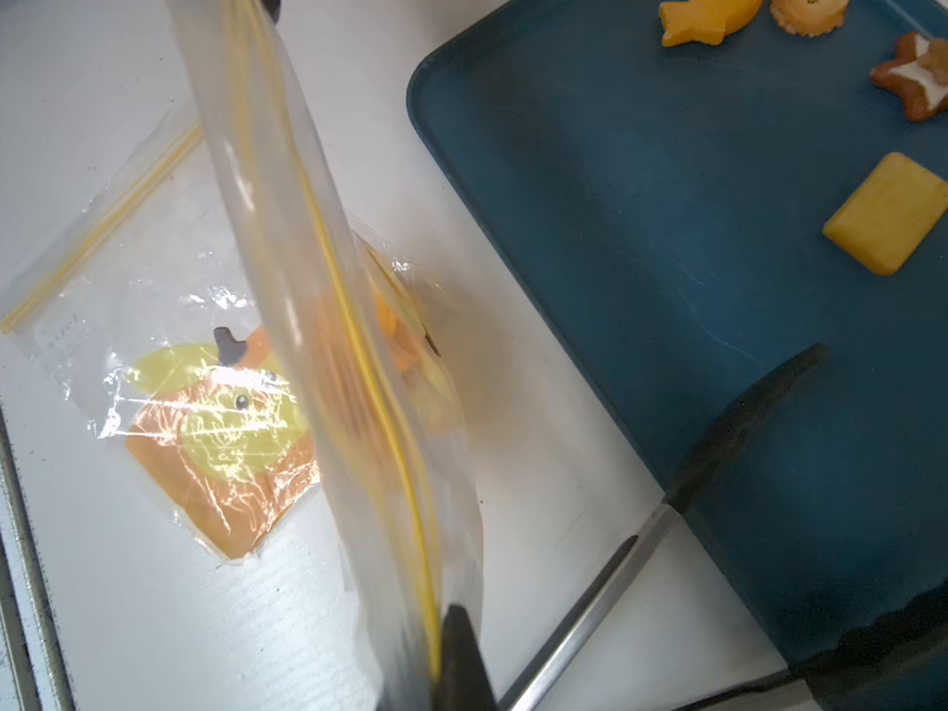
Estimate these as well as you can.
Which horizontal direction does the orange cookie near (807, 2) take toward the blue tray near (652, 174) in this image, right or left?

left

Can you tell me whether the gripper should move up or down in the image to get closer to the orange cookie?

up

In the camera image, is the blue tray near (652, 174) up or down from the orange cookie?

down

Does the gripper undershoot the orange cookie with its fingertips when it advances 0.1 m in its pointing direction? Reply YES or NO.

YES

